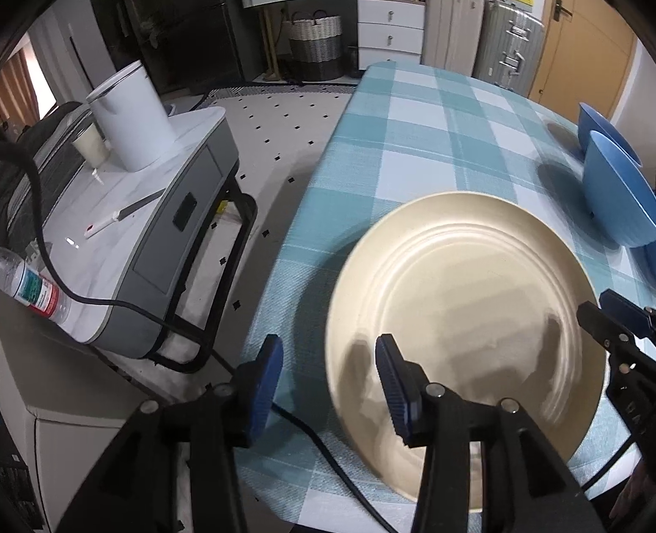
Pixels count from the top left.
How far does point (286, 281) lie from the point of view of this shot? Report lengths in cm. 17.8 centimetres.
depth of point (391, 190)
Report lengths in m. 0.215 metres.
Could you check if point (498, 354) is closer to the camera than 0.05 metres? Nope.
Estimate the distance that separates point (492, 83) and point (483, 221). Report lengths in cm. 148.6 centimetres.
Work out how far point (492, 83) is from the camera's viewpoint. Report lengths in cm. 94.5 centimetres.
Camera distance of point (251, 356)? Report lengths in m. 0.154 metres.
